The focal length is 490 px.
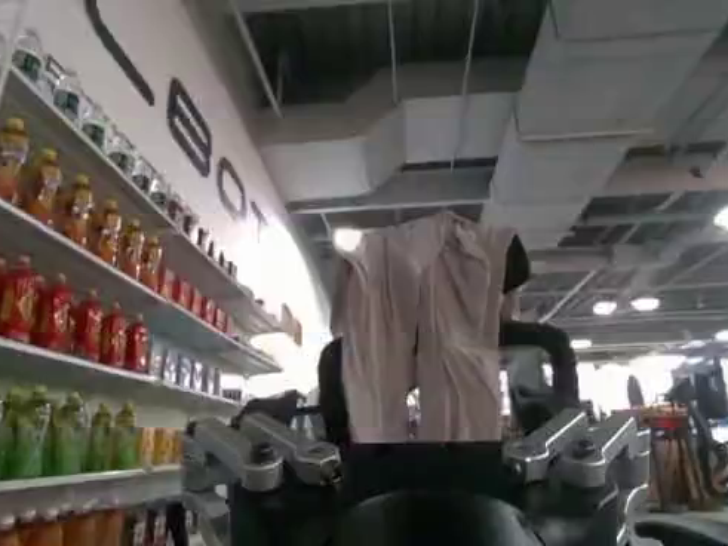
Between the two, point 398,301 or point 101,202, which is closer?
point 398,301

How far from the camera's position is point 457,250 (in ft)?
2.533

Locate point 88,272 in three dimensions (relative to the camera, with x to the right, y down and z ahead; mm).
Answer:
(-682, -1, 1218)

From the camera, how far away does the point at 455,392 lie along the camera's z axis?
27.45 inches

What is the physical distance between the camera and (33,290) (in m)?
1.049

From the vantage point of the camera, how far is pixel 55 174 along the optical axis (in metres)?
1.100

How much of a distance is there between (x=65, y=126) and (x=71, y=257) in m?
0.296

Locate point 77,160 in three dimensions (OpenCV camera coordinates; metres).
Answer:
(-0.702, -0.274, 1.209)

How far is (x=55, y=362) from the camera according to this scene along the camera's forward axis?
3.480 ft

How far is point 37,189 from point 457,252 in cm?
91.2

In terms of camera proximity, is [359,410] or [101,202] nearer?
[359,410]

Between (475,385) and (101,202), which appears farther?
(101,202)

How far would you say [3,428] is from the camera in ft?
3.194

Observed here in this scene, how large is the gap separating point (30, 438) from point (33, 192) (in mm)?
516

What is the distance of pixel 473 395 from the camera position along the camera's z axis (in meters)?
0.693

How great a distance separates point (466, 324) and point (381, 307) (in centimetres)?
13.3

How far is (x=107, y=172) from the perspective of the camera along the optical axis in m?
1.269

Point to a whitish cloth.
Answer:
(424,341)
